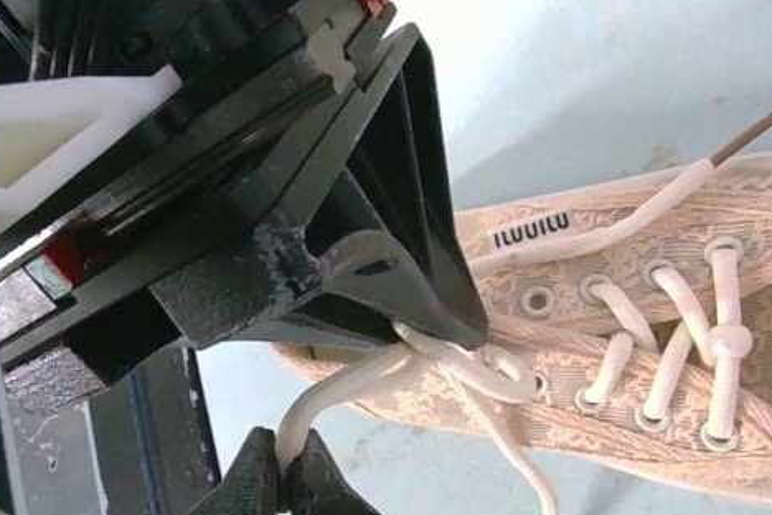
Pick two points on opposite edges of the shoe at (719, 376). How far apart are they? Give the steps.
Actual span ≈ 8.6 cm
Opposite edges: (719, 167), (719, 494)
Span in pixels = 494 − 167 = 327 px
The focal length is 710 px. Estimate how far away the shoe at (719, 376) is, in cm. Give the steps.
Depth = focal length × actual span / span in pixels = 710 × 8.6 / 327 = 18.7 cm
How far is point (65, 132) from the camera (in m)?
0.095
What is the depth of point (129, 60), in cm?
10.2
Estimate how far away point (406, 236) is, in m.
0.163
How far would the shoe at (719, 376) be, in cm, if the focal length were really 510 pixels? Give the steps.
Depth = focal length × actual span / span in pixels = 510 × 8.6 / 327 = 13.4 cm
